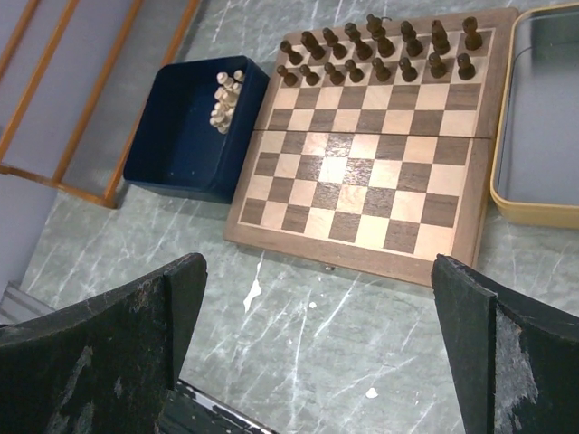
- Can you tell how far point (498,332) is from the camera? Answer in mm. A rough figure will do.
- 86 millimetres
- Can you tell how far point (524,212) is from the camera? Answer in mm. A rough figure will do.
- 296 millimetres
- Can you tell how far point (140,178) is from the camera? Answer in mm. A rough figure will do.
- 598 millimetres
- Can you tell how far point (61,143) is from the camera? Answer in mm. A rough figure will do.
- 751 millimetres
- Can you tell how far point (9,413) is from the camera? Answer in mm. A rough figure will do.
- 66 millimetres
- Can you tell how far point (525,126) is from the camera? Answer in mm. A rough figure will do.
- 346 millimetres
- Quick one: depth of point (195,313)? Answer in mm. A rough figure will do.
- 149 millimetres
